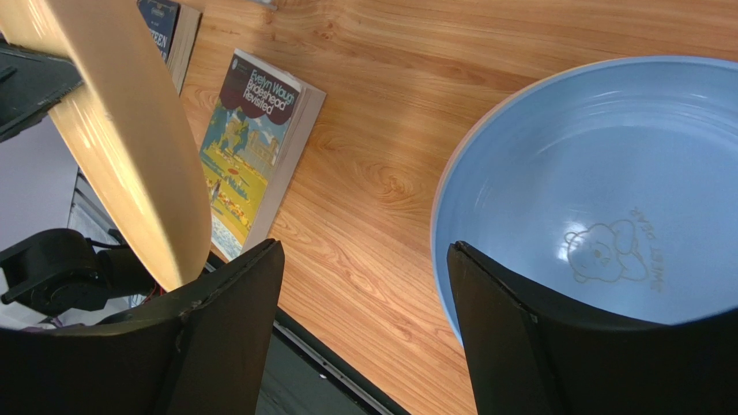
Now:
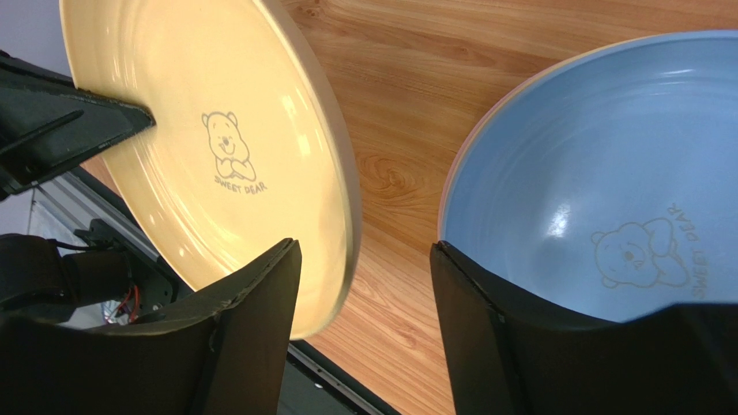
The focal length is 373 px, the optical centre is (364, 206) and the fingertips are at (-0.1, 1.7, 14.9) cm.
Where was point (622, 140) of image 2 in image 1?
[592, 150]
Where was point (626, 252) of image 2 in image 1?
[595, 250]
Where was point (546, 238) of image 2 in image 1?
[526, 237]
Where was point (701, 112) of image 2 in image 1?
[658, 126]
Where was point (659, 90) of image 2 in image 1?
[622, 107]
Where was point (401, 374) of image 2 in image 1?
[398, 366]
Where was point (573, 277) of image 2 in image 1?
[549, 273]
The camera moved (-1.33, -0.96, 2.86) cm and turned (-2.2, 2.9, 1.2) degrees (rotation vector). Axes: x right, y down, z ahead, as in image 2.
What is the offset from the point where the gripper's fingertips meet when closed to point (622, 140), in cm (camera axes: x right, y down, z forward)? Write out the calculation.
Match in image 1: (592, 150)
Lens distortion: small
Corrected for the turn = (592, 150) rotated by (2.2, -2.9, -1.2) degrees = (567, 133)
Parallax in x = 567 − 622 = -55 px
Pixels from centre = 567 − 364 = 203 px
Depth = (focal length × move right − pixels from centre × move ahead) / parallax = (373 × (-1.33) − 203 × 2.86) / (-55) = (-496.09 − 580.58) / (-55) = -1076.67 / (-55) = 19.6 cm
Right of the camera ≈ 13.8 cm
Down from the camera ≈ -3.5 cm
From the fingertips = (right, down, depth) − fingertips = (13.8, -3.5, 19.6) − (-0.1, 1.7, 14.9) = (13.9, -5.2, 4.7) cm
If I closed now, would that point be between the fingertips? no
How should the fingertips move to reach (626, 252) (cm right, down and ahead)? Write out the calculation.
Match in image 1: (595, 250)
Lens distortion: small
Corrected for the turn = (595, 250) rotated by (2.2, -2.9, -1.2) degrees = (570, 230)
Parallax in x = 570 − 626 = -56 px
Pixels from centre = 570 − 364 = 206 px
Depth = (focal length × move right − pixels from centre × move ahead) / parallax = (373 × (-1.33) − 206 × 2.86) / (-56) = (-496.09 − 589.16) / (-56) = -1085.25 / (-56) = 19.4 cm
Right of the camera = (x − centre x) × depth / focal length = (626 − 364) × 19.4 / 373 = 13.6 cm
Down from the camera = (y − centre y) × depth / focal length = (252 − 206) × 19.4 / 373 = 2.4 cm
From the fingertips = (right, down, depth) − fingertips = (13.6, 2.4, 19.4) − (-0.1, 1.7, 14.9) = (13.7, 0.7, 4.5) cm
If I closed now, would that point be between the fingertips? no
